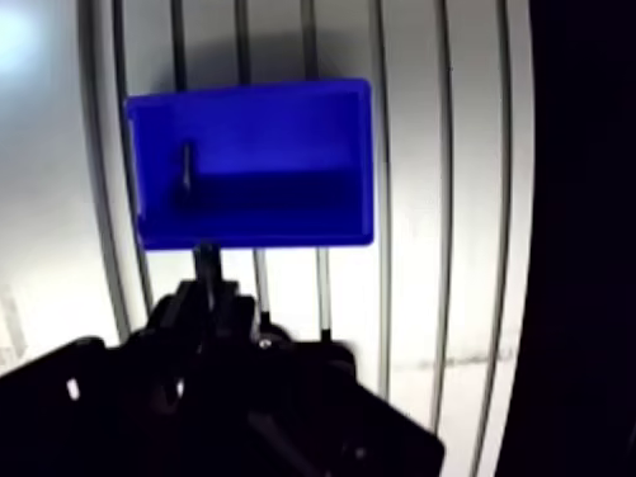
Prompt: What's the camera's distance to the surface at (467, 45)? Roughly is fine.
Response: ~34 cm

Prompt: What's the camera's distance to the surface at (451, 321)? Roughly is fine.
Response: ~40 cm

Prompt: What's the camera's distance to the surface at (469, 184)? Roughly is fine.
Response: ~37 cm

Prompt: What's the camera's distance to the surface at (4, 277)? Roughly is fine.
Response: ~38 cm

Prompt: What's the camera's distance to the surface at (334, 270)? Roughly is fine.
Response: ~39 cm

Prompt: What's the camera's distance to the surface at (6, 133)? Roughly is fine.
Response: ~34 cm

